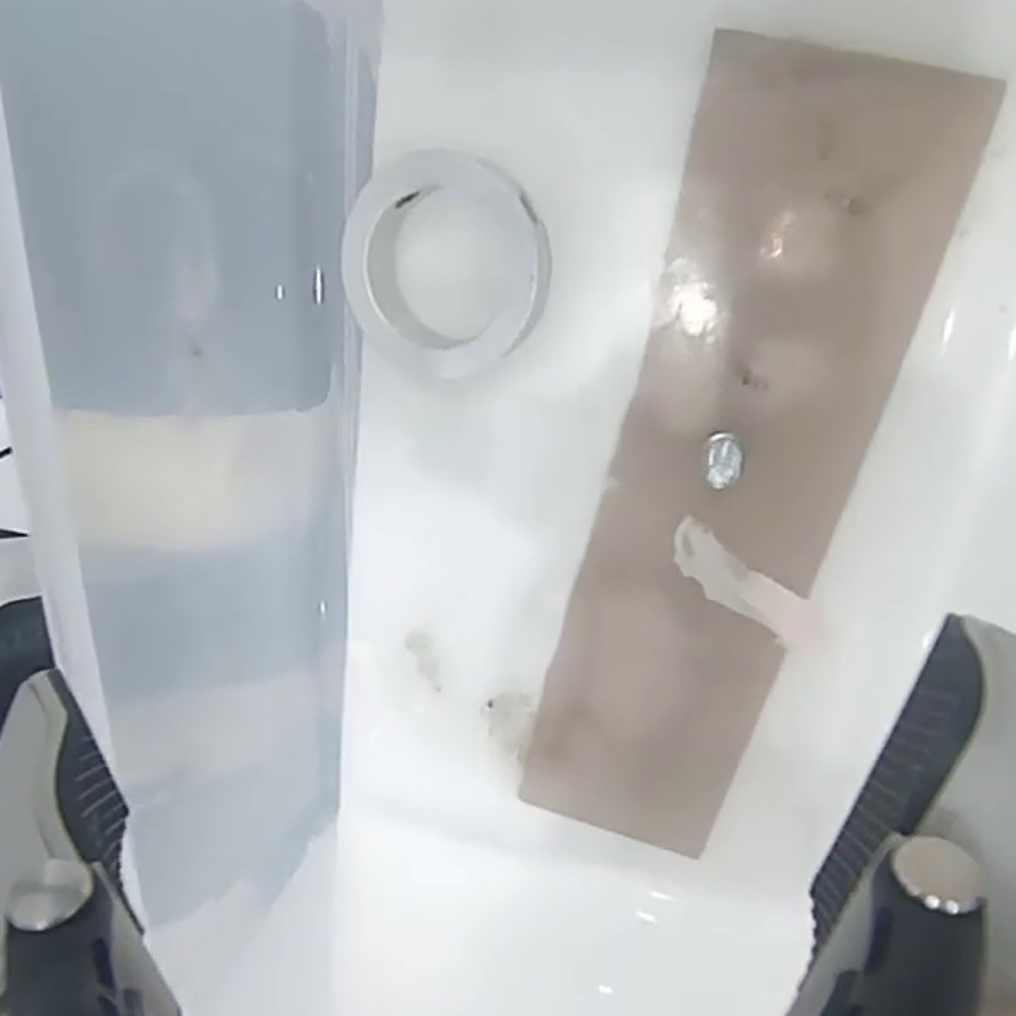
Question: 90 millimetres: is the brown card strip wider than that? Answer yes or no.
Answer: no

Question: how long the brown card strip is? No need to be exact.
Answer: 214 millimetres.

